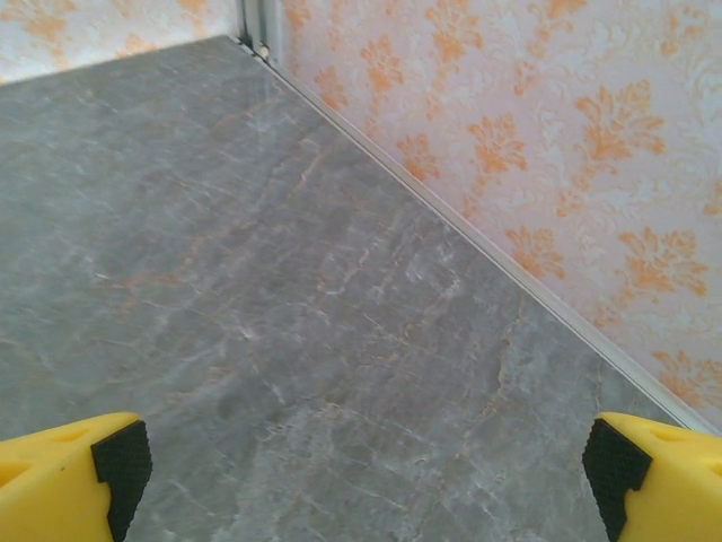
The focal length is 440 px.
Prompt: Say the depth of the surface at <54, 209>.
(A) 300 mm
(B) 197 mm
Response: A

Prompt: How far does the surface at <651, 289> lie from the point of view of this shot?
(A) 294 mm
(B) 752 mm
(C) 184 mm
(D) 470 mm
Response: A

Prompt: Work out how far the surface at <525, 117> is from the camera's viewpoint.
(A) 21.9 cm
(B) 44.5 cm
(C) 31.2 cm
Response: C

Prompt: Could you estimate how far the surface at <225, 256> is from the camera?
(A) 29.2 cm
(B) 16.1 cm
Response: A

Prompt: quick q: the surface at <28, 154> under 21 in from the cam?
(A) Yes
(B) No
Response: A

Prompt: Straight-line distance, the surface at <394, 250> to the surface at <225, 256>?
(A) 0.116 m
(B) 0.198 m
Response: A

